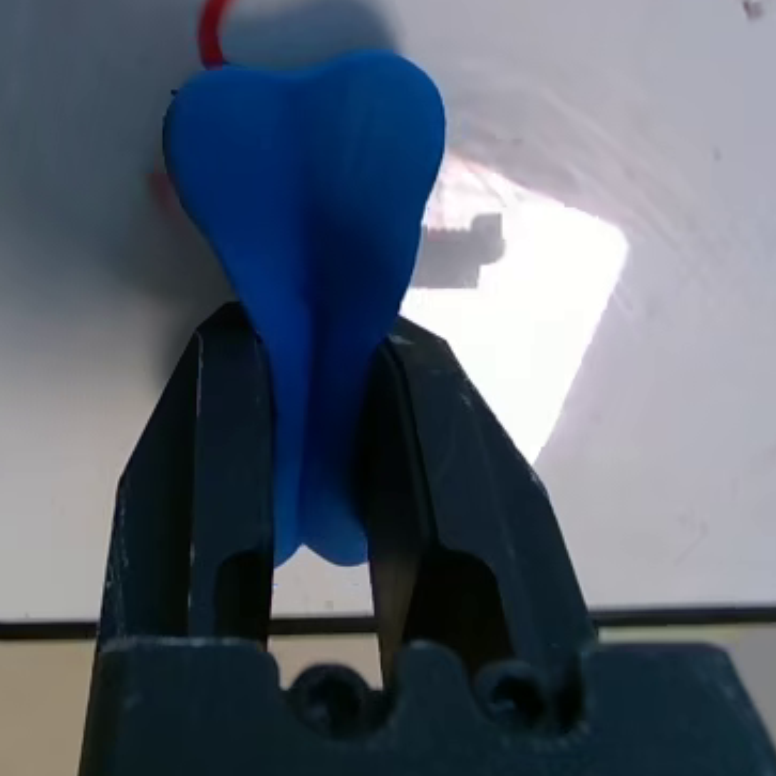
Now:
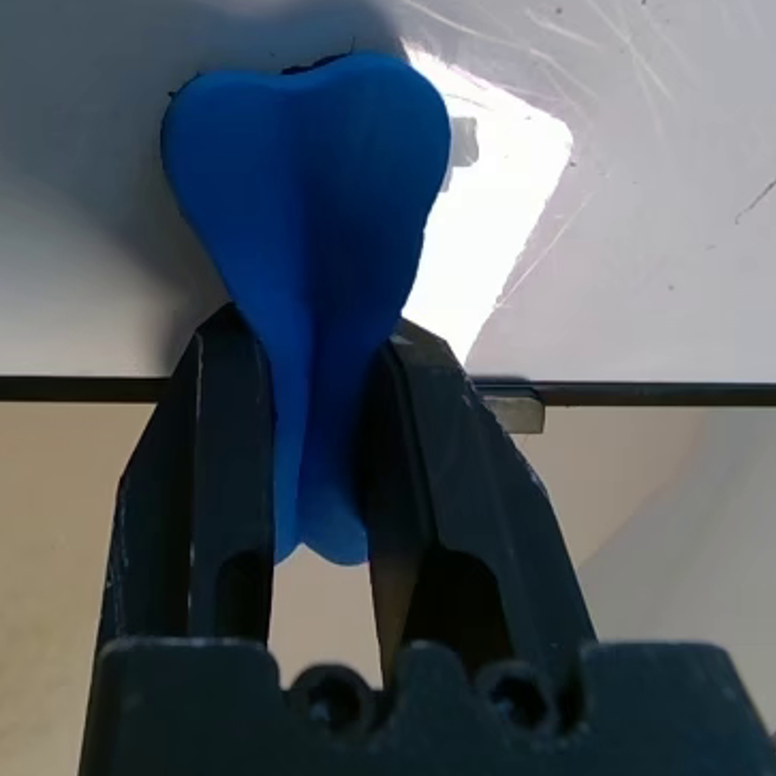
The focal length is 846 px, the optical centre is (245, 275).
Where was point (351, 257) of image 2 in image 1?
moved
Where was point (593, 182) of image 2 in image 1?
[623, 449]
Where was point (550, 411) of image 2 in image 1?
[604, 632]
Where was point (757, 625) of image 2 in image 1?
out of view
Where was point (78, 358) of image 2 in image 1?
hidden
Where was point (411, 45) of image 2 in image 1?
[460, 355]
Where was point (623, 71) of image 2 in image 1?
[640, 365]
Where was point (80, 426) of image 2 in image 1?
hidden
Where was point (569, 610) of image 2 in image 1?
on the gripper
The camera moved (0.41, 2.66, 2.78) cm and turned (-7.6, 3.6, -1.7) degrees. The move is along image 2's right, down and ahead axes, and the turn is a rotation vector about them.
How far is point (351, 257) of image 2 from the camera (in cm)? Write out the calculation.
Same point in image 1: it moved, so can't triangulate
Depth by eye ~ 10.5 cm
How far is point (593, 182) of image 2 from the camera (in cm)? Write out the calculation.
Same point in image 1: (623, 449)
Lens distortion: small
Without the rotation = (623, 449) rotated by (7.6, -3.6, 1.7) degrees = (551, 341)
Parallax in y = 341 - 182 = 159 px
Pixels from centre = 341 - 275 = 66 px
Depth = (focal length * move down - pixels from centre * move ahead) / parallax = (846 * 2.66 - 66 * 2.78) / 159 = (2250.36 - 183.48) / 159 = 2066.88 / 159 = 13.0 cm
